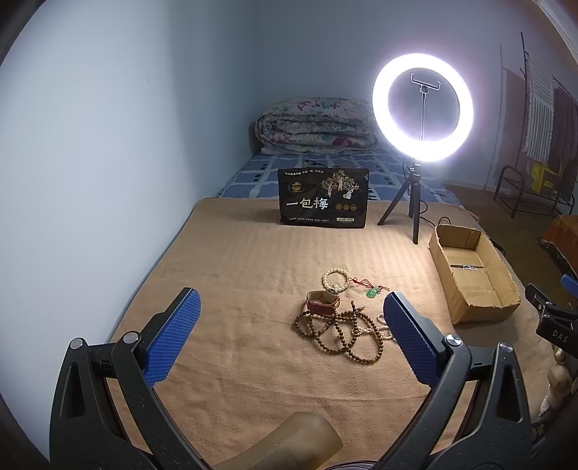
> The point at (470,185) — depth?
Maybe 164.9 centimeters.
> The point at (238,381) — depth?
Maybe 27.0 centimeters.
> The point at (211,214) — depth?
Maybe 66.1 centimeters.
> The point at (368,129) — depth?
Maybe 111.9 centimeters.
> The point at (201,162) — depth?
Maybe 70.9 centimeters.
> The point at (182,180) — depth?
Maybe 61.5 centimeters.
